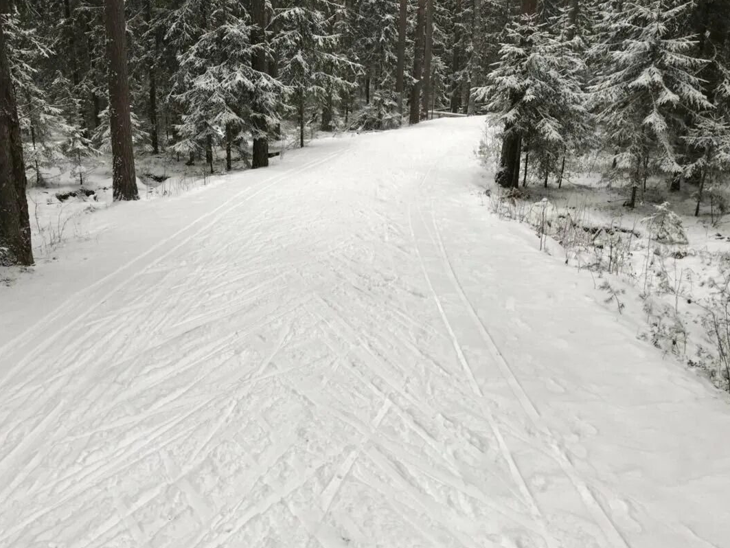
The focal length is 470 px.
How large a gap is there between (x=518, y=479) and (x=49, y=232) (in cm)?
953

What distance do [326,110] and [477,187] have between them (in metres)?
15.2

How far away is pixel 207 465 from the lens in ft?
9.59

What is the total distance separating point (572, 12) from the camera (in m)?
23.7

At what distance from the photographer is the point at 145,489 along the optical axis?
2.71 meters

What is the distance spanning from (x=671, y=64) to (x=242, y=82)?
11.1 m

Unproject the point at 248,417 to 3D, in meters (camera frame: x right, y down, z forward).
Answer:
(-0.86, 1.06, 3.41)

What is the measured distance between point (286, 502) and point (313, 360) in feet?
5.38

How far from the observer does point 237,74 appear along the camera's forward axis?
14.1 meters

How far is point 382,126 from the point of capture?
1102 inches

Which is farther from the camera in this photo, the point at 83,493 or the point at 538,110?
the point at 538,110

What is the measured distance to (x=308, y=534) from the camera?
248 cm

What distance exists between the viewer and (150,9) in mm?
17735

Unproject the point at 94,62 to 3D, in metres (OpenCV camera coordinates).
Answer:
(-10.24, -7.96, 17.54)

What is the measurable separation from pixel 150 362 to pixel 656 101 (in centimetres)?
1179

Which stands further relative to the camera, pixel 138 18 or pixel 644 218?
pixel 138 18

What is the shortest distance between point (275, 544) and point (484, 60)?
130 feet

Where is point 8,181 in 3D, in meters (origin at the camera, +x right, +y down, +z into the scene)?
(-5.00, -1.29, 6.38)

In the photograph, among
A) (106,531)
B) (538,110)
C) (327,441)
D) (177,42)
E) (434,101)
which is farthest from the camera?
(434,101)

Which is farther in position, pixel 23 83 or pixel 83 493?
pixel 23 83

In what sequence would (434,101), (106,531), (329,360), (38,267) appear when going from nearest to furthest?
(106,531)
(329,360)
(38,267)
(434,101)

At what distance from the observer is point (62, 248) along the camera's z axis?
25.1 ft

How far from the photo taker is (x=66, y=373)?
392 cm
